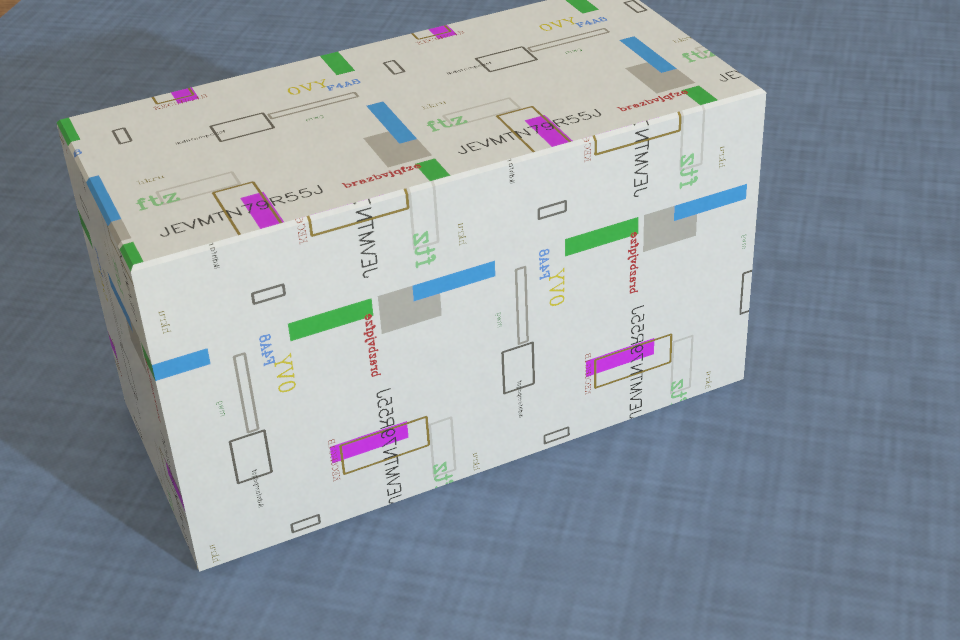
the spot at (x=17, y=142) depth estimate (cm): 45.8
the box seen at (x=417, y=258) camera distance (cm): 28.6
range the box seen at (x=417, y=258) to the spot at (x=524, y=51) (cm): 6.2
the spot at (x=221, y=547) camera depth (cm): 30.5
distance from camera to the spot at (x=524, y=51) (cm): 32.1
